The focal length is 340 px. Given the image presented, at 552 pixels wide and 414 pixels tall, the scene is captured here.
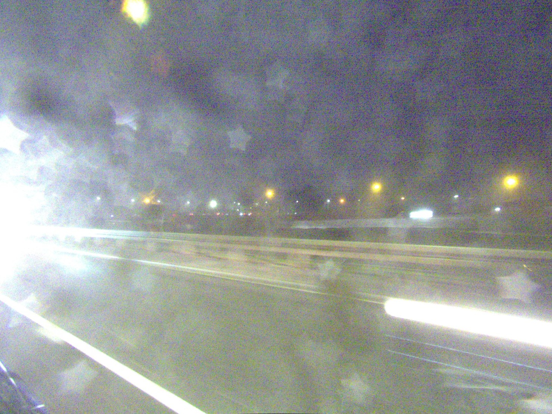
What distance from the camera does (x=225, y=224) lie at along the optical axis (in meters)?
15.4

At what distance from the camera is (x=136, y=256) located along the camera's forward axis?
34.8ft

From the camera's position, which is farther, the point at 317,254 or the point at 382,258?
the point at 317,254

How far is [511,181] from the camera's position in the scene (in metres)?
11.4

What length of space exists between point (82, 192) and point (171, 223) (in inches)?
1748

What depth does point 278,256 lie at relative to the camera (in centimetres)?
1027

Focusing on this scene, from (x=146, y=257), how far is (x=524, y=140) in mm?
12012

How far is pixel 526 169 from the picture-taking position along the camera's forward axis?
32.8ft

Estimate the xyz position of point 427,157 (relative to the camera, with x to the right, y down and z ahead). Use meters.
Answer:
(5.27, -1.66, 11.81)

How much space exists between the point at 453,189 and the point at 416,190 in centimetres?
130

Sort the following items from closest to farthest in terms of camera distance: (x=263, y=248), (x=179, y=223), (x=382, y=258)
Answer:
(x=382, y=258) < (x=263, y=248) < (x=179, y=223)

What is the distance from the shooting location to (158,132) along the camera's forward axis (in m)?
2.80

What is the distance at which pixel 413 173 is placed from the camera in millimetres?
13134

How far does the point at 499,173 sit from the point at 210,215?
457 inches

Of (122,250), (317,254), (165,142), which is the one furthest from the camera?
(122,250)

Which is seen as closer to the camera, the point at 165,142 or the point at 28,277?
the point at 165,142

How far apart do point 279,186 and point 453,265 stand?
17098mm

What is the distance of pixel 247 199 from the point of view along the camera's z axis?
22.4 m

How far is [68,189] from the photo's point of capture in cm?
5449

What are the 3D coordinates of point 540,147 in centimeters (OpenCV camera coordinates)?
(808, -178, 1036)

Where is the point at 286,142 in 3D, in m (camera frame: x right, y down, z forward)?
(0.07, -0.41, 2.23)

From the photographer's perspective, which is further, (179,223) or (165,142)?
(179,223)

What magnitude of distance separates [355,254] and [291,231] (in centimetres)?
762
